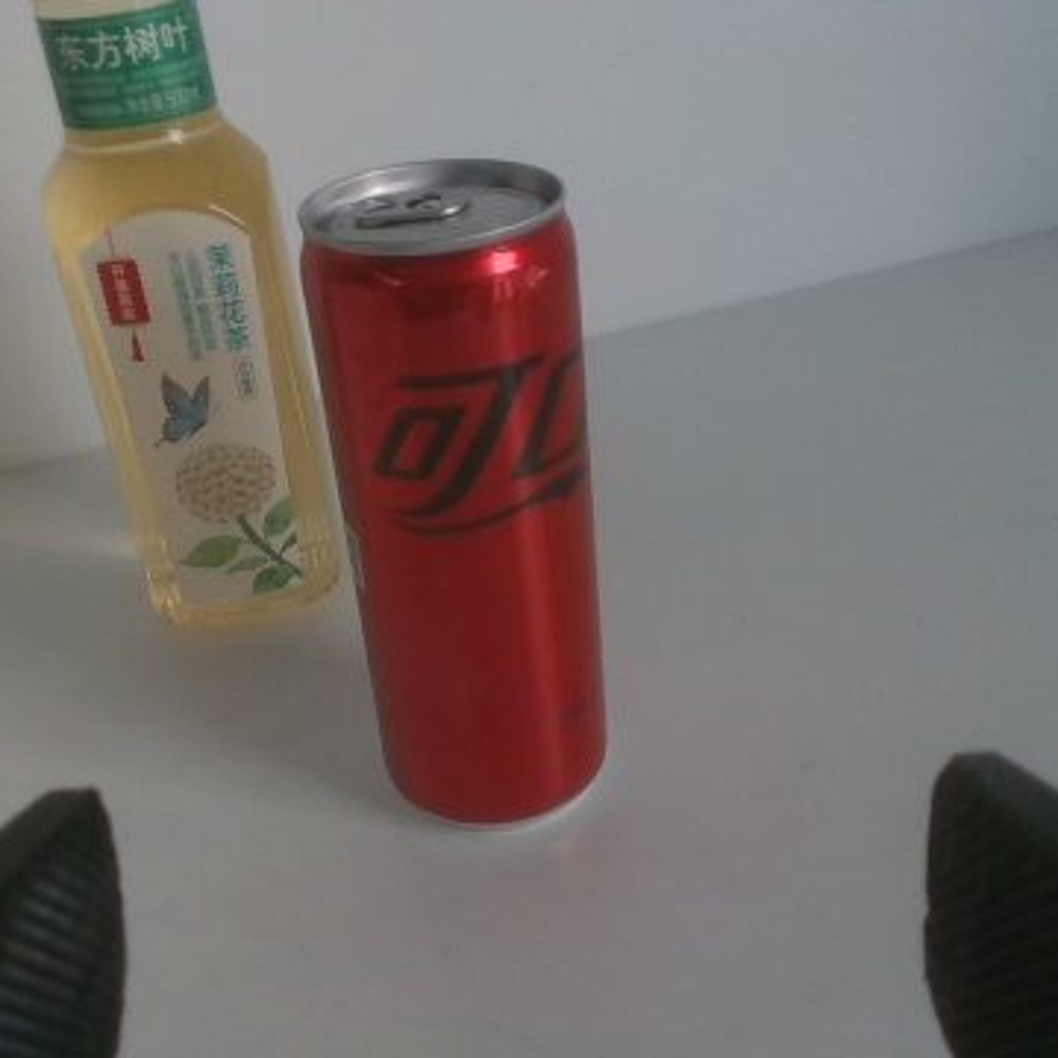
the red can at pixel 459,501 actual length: 15.3 centimeters.
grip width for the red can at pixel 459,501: 5.2 centimeters.
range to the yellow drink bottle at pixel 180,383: 36.4 centimeters.
